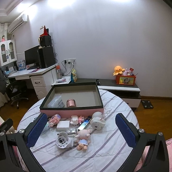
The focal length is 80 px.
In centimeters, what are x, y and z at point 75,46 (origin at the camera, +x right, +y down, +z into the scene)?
(-18.6, -71.3, 134.0)

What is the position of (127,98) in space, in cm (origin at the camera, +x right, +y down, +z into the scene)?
(65.6, 18.1, 114.2)

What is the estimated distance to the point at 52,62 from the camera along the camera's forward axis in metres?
1.395

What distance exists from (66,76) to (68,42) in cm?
66.7

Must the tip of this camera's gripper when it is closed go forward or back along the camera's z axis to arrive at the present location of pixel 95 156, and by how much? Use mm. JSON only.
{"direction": "forward", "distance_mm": 49}

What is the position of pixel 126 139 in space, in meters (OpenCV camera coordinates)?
(0.046, 0.057, 0.068)

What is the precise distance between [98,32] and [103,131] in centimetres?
140.2

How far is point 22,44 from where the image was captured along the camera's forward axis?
145.5 centimetres

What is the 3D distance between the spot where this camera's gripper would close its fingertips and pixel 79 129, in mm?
182

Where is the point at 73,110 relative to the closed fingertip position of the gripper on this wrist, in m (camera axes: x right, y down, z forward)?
(-0.044, 0.057, 0.190)

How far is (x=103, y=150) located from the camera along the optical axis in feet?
0.628

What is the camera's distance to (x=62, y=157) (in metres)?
0.170

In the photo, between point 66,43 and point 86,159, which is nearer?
point 86,159

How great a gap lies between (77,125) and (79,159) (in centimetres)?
14.2

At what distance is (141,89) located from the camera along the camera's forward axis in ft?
4.649

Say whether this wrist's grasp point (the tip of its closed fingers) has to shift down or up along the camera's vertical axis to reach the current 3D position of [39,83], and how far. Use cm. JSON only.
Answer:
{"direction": "up", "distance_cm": 8.6}

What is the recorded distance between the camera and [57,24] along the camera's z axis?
1.169 meters

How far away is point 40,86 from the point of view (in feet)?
3.920

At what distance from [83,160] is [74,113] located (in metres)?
0.195

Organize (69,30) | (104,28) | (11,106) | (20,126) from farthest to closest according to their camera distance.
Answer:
(11,106)
(69,30)
(104,28)
(20,126)

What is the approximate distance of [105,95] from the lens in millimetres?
469

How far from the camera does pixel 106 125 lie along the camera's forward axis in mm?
286

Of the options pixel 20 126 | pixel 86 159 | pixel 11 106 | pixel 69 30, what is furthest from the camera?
pixel 11 106

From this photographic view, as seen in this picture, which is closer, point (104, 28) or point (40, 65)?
point (104, 28)

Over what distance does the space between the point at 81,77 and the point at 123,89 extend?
31.94 inches

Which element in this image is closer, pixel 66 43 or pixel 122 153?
pixel 122 153

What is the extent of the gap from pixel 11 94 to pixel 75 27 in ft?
6.225
